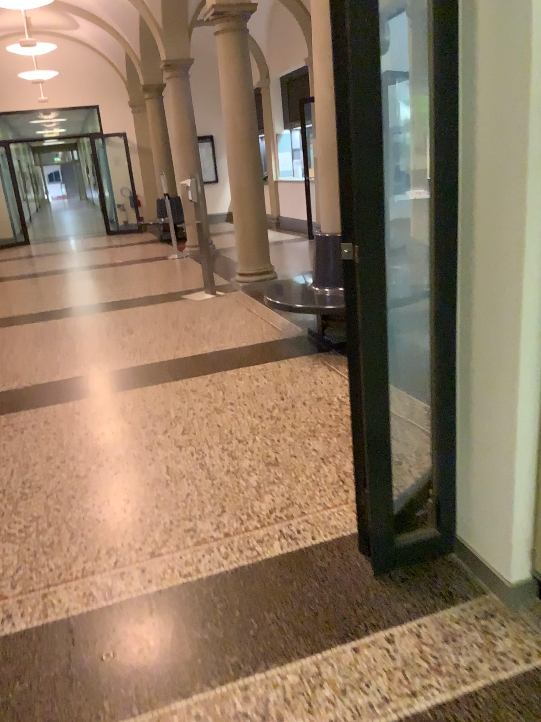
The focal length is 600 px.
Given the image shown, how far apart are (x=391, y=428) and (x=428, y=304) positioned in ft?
2.16

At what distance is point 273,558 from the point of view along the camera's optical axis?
2.31 m

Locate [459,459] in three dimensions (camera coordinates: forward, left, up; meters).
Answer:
(2.07, -0.65, -0.37)

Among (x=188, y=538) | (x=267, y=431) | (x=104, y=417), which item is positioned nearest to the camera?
(x=188, y=538)

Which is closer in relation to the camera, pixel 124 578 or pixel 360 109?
pixel 360 109

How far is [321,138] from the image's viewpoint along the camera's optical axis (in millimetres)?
4309

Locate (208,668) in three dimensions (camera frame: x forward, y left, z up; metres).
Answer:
(1.82, 0.18, -0.95)

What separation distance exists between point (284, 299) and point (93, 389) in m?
1.54

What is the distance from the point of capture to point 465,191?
178 cm

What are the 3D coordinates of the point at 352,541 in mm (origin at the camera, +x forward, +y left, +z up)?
(2340, -322, -732)

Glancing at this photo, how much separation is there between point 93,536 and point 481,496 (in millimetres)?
1585

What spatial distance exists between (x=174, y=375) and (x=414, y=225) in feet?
8.85

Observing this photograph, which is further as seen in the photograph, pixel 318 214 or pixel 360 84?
pixel 318 214

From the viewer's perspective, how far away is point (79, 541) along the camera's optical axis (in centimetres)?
252

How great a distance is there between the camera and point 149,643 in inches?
76.4

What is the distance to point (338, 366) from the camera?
4316 mm

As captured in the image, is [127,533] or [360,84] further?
[127,533]

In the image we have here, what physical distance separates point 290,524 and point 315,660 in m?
0.73

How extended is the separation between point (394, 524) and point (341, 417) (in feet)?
3.86

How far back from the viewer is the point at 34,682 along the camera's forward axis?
1.83 m

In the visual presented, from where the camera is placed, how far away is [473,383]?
1.92 meters

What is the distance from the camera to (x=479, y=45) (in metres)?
1.62

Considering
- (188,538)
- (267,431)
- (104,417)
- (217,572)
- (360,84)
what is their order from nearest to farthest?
1. (360,84)
2. (217,572)
3. (188,538)
4. (267,431)
5. (104,417)
